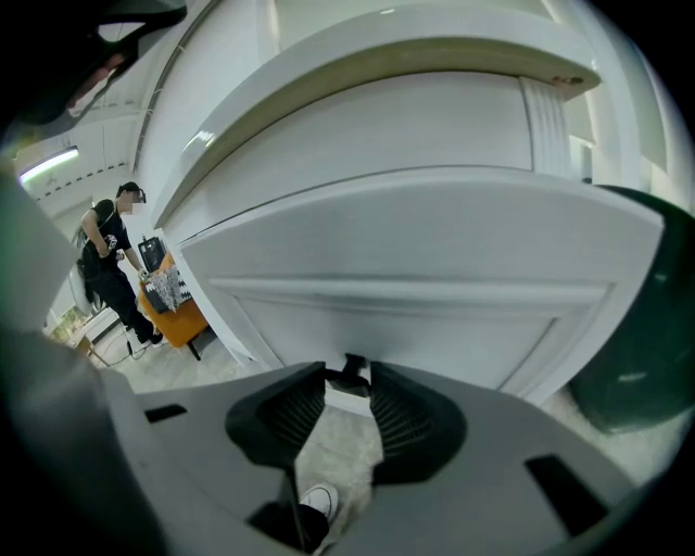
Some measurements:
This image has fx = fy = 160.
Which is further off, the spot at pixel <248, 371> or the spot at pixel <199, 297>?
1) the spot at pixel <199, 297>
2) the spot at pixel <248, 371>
2) the spot at pixel <248, 371>
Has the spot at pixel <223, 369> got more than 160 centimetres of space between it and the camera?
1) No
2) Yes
1) No
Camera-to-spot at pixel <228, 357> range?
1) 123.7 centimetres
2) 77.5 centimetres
2) 77.5 centimetres
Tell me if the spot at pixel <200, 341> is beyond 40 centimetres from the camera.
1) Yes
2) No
1) Yes
